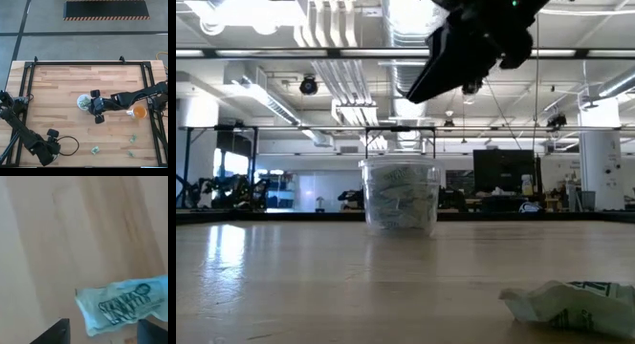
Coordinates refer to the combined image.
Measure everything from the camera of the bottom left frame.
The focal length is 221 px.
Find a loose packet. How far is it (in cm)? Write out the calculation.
Location: (132, 304)
Edges: (126, 280), (133, 323)
Span in the image = sqrt((133 - 126)**2 + (323 - 280)**2) = 44 px
Actual span ~ 2.5 cm
Distance from the camera = focal length * actual span / span in the image = 221 * 2.5 / 44 = 12.6 cm
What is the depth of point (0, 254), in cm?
13.7
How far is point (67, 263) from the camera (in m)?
0.134
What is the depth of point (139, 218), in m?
0.132
